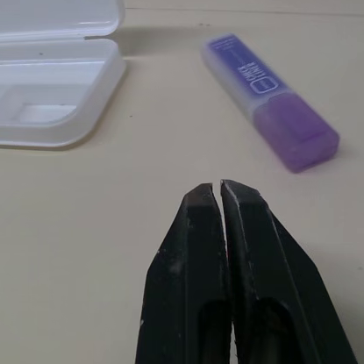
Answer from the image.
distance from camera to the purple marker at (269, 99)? 17.3 centimeters
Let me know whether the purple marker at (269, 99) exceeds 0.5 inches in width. Yes
